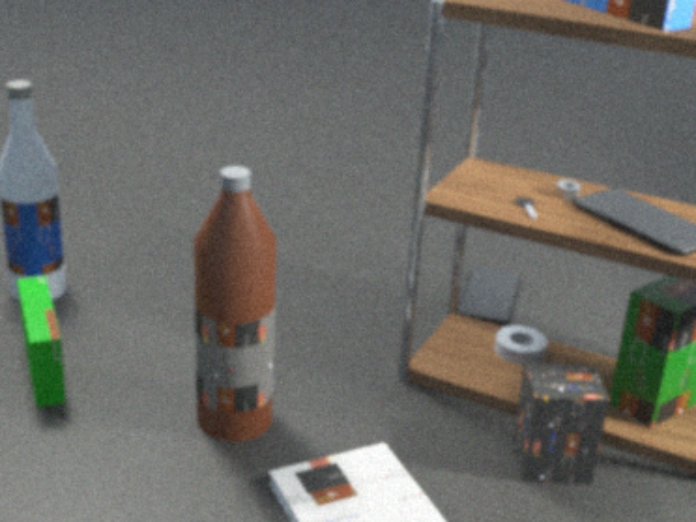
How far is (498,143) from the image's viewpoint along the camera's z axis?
2069mm

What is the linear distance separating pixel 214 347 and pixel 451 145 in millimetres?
1059

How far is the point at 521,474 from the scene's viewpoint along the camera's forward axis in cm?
112.5

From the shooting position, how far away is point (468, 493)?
43.30 inches

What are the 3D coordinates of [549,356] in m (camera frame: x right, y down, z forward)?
(0.258, 0.123, 1.322)

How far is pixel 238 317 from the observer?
3.547 ft

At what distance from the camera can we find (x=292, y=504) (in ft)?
3.416

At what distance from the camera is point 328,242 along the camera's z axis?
1623mm

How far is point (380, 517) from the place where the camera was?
3.385ft

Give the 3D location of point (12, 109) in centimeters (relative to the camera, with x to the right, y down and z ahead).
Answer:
(-43.4, -19.6, 130.5)

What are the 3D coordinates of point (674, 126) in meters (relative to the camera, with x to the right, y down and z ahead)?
(0.703, -0.291, 2.219)

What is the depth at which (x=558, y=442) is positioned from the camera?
109.7 cm

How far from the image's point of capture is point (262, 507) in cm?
105.9
